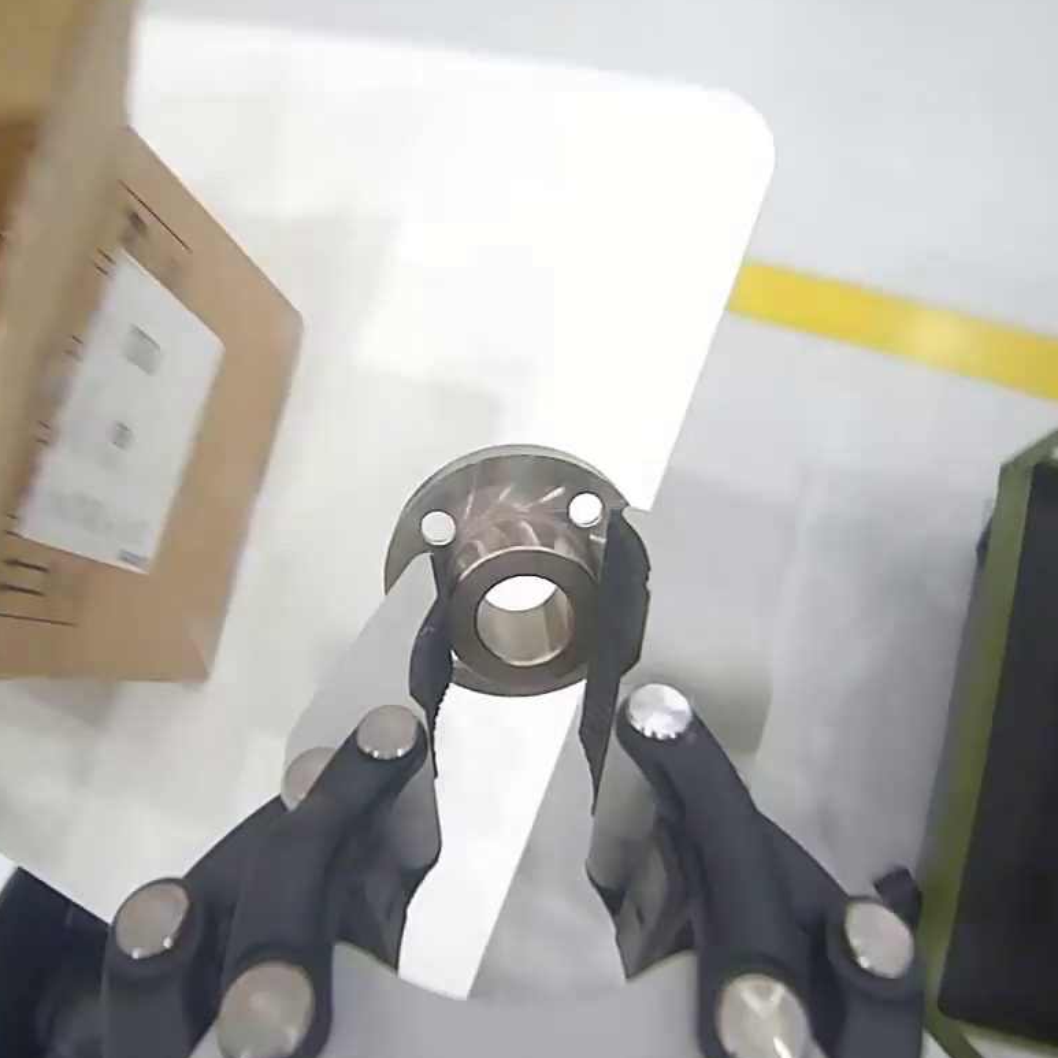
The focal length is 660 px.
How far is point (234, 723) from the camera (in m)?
0.377
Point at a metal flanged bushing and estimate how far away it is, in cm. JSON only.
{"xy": [527, 512], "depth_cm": 13.0}
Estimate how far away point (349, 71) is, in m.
0.436
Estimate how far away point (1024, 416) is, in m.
0.929
